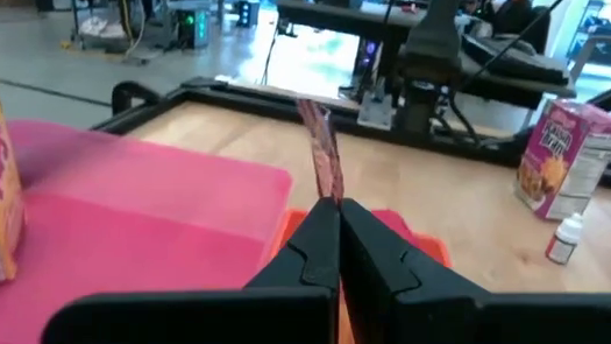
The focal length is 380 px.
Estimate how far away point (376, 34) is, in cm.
95.4
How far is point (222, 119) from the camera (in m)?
0.559
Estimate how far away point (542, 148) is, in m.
0.422
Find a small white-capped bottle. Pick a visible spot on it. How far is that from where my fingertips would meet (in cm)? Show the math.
Where the fingertips would meet: pixel (334, 210), depth ~ 11.0 cm
Small white-capped bottle: pixel (567, 236), depth ~ 33.5 cm
Forward = object depth - fingertip depth = 33.5 - 11.0 = 22.5 cm
Right of the fingertips ~ 23.0 cm
Down from the fingertips ~ 6.3 cm
Straight-line distance = sqrt(forward**2 + right**2 + down**2) = sqrt(22.5**2 + 23.0**2 + 6.3**2) = 32.8 cm
